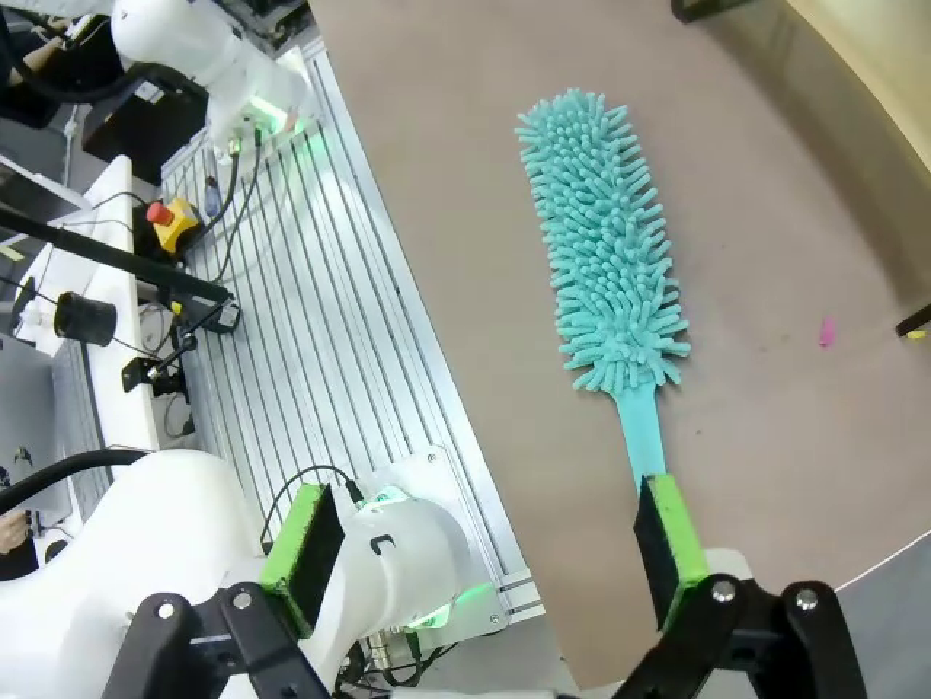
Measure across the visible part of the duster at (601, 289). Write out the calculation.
Real size ≈ 10.3 cm
Edge pixels: (555, 299), (669, 275)
Size in the image = √((669 − 555)² + (299 − 275)²) = 116 px
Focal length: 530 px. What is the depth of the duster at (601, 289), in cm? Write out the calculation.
Depth = focal length × real size / size in the image = 530 × 10.3 / 116 = 47.1 cm
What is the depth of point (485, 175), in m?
0.524
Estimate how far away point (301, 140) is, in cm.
83.2
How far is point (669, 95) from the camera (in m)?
0.462
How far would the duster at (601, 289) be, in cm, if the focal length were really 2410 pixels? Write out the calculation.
Depth = focal length × real size / size in the image = 2410 × 10.3 / 116 = 214.0 cm
